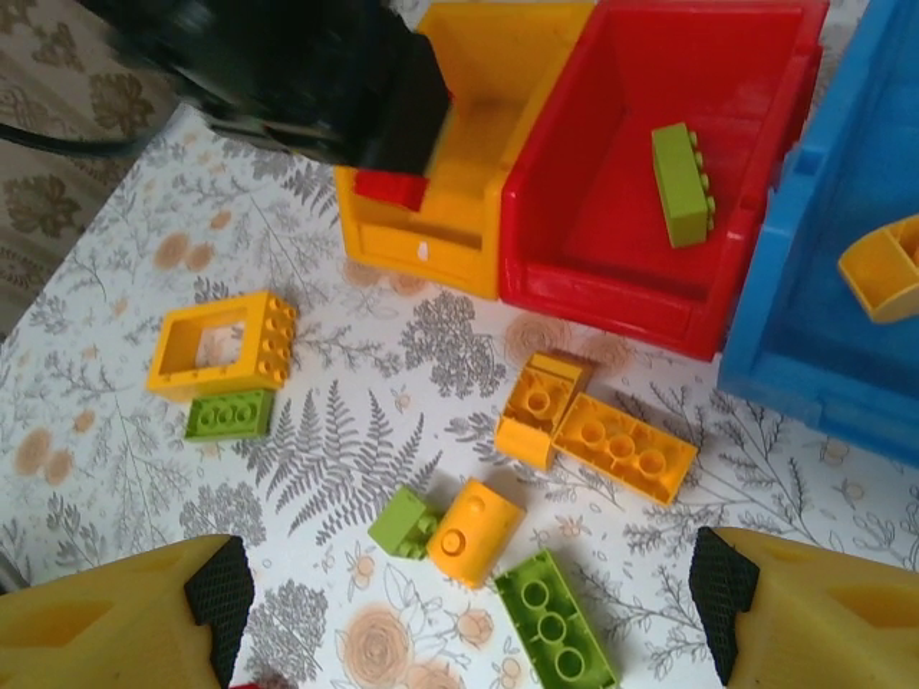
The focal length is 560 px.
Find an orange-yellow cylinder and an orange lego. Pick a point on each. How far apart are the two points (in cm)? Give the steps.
Orange-yellow cylinder: pixel (470, 538), depth: about 27.7 cm
Orange lego: pixel (269, 319), depth: about 38.7 cm
Offset across the image: about 17.8 cm
Depth offset = 38.7 - 27.7 = 11.0 cm
Straight-line distance = sqrt(offset across the image^2 + depth offset^2) = sqrt(17.8^2 + 11.0^2) = 20.9 cm
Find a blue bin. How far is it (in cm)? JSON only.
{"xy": [796, 316], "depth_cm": 28.8}
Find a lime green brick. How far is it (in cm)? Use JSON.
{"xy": [240, 415], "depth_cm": 38.7}
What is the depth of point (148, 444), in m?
0.42
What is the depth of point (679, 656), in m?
0.25
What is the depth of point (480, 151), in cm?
41.4
